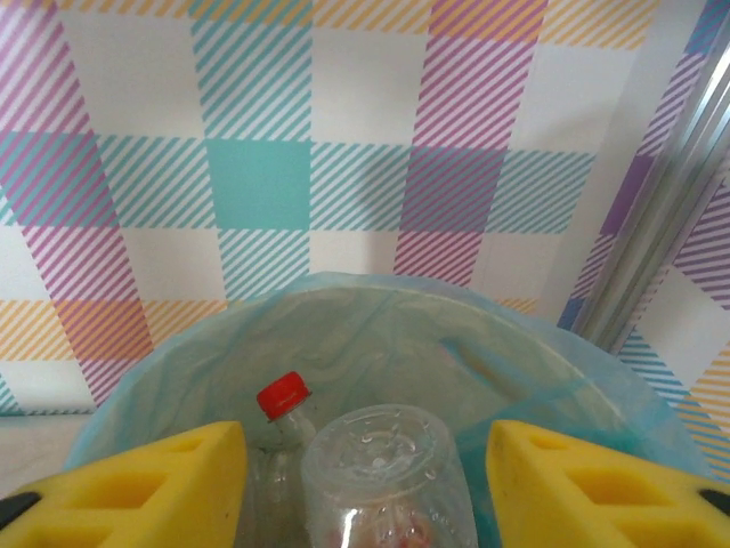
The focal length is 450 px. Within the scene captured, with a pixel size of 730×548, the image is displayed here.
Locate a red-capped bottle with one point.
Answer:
[280, 400]

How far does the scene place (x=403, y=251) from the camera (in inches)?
18.10

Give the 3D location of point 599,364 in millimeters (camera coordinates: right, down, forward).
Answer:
(129, 48, 239)

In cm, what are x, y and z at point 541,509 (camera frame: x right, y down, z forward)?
(2.6, 3.4, 6.4)

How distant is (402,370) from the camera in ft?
1.08

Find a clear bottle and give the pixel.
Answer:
[382, 468]

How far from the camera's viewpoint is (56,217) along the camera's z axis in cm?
40.1

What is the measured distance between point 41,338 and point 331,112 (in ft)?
1.30

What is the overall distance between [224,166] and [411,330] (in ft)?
0.71

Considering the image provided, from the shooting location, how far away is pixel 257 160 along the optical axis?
386 mm

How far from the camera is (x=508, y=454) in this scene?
7.7 centimetres

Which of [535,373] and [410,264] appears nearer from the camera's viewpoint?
[535,373]

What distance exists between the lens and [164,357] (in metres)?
0.23

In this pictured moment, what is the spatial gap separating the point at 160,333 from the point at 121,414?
0.31 m

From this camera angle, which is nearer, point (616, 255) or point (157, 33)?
point (157, 33)

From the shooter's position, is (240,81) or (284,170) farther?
(284,170)

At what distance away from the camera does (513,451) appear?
75mm

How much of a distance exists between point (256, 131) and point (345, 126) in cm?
7.4

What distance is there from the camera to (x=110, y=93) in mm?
342
